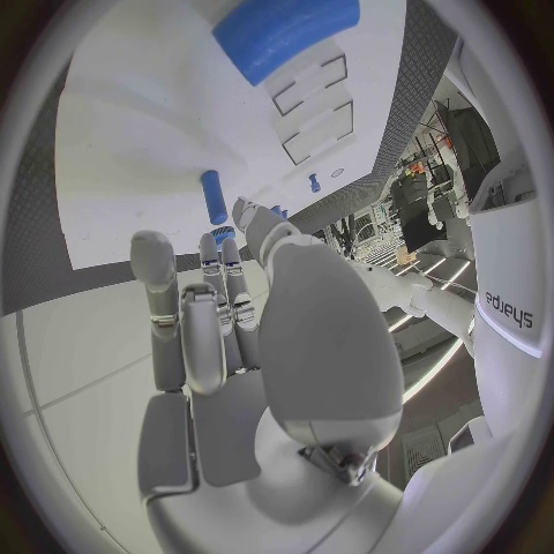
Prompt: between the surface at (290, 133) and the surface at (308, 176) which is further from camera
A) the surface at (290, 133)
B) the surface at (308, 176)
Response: B

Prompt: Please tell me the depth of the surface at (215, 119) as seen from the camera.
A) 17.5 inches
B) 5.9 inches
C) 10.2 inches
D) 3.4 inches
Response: D

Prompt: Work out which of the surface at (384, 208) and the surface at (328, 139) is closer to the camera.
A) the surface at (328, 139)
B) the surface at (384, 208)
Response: A

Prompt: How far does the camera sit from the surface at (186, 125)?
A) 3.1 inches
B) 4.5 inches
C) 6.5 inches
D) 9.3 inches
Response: A

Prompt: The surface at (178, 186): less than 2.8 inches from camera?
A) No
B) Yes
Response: A

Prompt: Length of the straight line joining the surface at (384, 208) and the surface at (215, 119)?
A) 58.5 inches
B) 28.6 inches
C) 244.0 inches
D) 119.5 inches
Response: D

